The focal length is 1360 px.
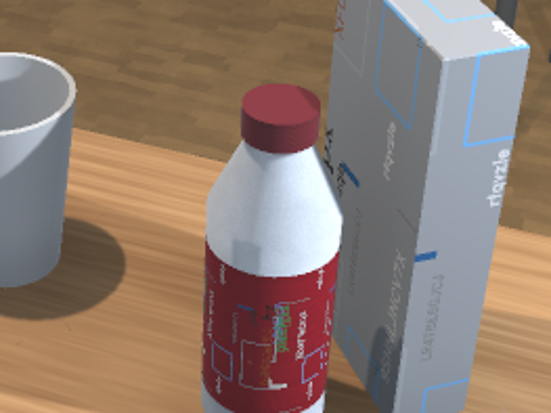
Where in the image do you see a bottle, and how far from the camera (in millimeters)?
[271, 273], 529 millimeters

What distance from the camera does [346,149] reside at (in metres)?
0.58

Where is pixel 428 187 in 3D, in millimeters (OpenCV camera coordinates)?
(58, -7, 521)

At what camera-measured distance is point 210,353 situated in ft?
1.87

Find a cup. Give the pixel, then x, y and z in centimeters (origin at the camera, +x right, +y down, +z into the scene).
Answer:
(1,170), at (-12.4, -1.6, 60.7)

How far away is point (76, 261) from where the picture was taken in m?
0.68

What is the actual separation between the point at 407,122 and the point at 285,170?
51 mm

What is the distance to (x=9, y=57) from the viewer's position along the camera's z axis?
65.0 cm

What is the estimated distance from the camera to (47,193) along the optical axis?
2.070 ft

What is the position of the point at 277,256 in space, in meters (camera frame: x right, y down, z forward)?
(0.001, 0.019, 0.524)

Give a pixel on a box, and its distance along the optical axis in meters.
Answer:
(417,175), 0.523 meters

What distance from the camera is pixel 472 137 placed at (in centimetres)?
51.4

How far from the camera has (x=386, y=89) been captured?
1.758ft

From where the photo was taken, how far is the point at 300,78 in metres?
2.20
